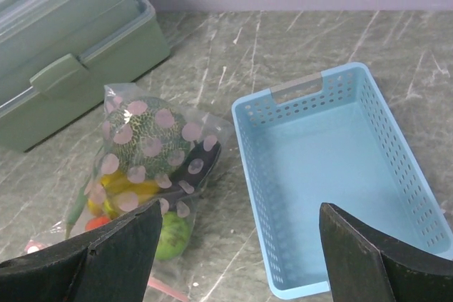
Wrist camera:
The approach depth from the fingertips to the blue basket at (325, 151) is about 263 millimeters.
The side offset from the fingertips to the blue basket works out to 123 millimeters right.
